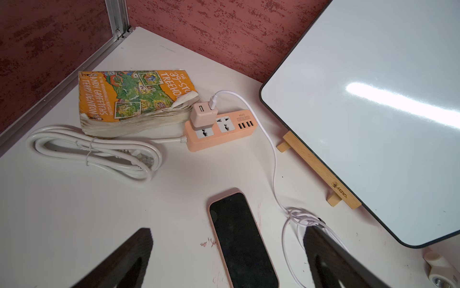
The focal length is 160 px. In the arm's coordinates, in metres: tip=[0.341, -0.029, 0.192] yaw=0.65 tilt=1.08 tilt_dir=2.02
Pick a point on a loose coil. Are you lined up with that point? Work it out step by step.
Loose coil: at (299, 216)
Where the gripper would land if lowered straight down: (187, 246)
Gap right in the image ≈ 0.211 m
Gap up in the image ≈ 0.048 m
Image right, in the arm's axes = (cos(yaw), sin(yaw)) = (cos(0.65), sin(0.65)) = (0.796, 0.605)
Image up, in the arm's axes = (-sin(yaw), cos(yaw)) = (-0.605, 0.796)
Move = gap right * image right + gap up * image up = 0.211 * (0.796, 0.605) + 0.048 * (-0.605, 0.796) = (0.139, 0.166) m
Target = tip + move = (0.341, -0.029) + (0.139, 0.166) = (0.480, 0.137) m
Distance to move = sqrt(0.139^2 + 0.166^2) = 0.217 m
Lined up (within 0.02 m)? 0.217 >= 0.02, so no
